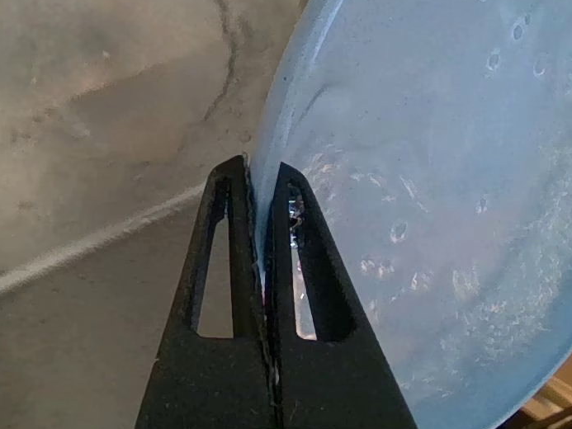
Prompt: need distance pixel (176, 159) to pixel (5, 199)
[A] 0.231 meters
[B] 0.145 meters
Response: [B] 0.145 meters

Prompt: distance from pixel (161, 156) to pixel (30, 198)?
[A] 0.194 meters
[B] 0.114 meters
Response: [B] 0.114 meters

Prompt: What is the distance between the camera and pixel (161, 156)?
[A] 0.454 meters
[B] 0.295 meters
[C] 0.192 meters
Response: [A] 0.454 meters

Prompt: Let me know the depth of pixel (52, 182).
[A] 0.411 meters
[B] 0.232 meters
Response: [A] 0.411 meters

Prompt: how far apart pixel (59, 185) and pixel (222, 116)
[A] 0.023 meters
[B] 0.044 meters
[C] 0.082 meters
[D] 0.156 meters
Response: [D] 0.156 meters

Prompt: Pixel (30, 198) or pixel (222, 116): which one is nearer the camera?
[A] pixel (30, 198)
[B] pixel (222, 116)
Response: [A] pixel (30, 198)

Prompt: Determine whether pixel (5, 199) is located at a distance greater than 0.96 meters from the camera.
[A] Yes
[B] No
Response: [B] No

Prompt: Let me know the depth of pixel (59, 185).
[A] 0.414 meters
[B] 0.802 meters
Response: [A] 0.414 meters

